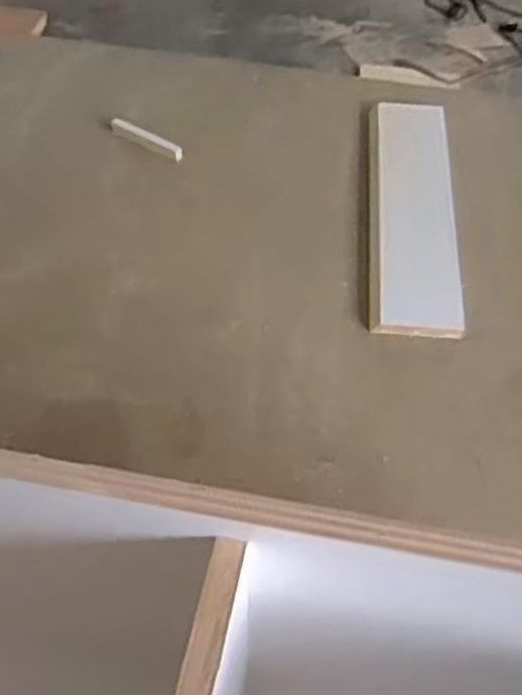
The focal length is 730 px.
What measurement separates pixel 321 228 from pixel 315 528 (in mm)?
726

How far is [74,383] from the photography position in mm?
870

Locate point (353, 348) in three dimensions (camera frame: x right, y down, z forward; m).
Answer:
(0.117, 0.004, 0.917)

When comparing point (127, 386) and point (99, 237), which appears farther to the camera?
point (99, 237)

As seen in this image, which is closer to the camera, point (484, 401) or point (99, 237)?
point (484, 401)

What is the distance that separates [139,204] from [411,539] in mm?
812

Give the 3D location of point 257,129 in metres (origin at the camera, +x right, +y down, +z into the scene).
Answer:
(-0.003, -0.335, 1.186)

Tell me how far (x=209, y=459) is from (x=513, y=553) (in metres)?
0.478

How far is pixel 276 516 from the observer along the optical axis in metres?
0.383

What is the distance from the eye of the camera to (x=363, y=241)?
1029mm

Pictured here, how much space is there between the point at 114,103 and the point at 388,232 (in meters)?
0.499

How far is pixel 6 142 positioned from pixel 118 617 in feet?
2.621

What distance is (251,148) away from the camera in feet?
3.817

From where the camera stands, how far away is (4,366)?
873 millimetres

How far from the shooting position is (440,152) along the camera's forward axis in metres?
1.120

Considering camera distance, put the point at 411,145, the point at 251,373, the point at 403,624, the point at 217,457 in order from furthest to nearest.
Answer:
1. the point at 411,145
2. the point at 251,373
3. the point at 217,457
4. the point at 403,624

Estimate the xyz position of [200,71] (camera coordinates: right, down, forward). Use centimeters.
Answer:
(-9.8, -44.9, 126.5)

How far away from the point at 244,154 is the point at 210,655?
35.96 inches

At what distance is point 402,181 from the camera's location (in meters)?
1.084

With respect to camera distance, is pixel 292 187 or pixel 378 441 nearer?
pixel 378 441

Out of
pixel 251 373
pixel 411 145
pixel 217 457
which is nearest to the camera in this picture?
pixel 217 457

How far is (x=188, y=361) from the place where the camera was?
909 millimetres

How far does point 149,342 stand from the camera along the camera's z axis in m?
0.925
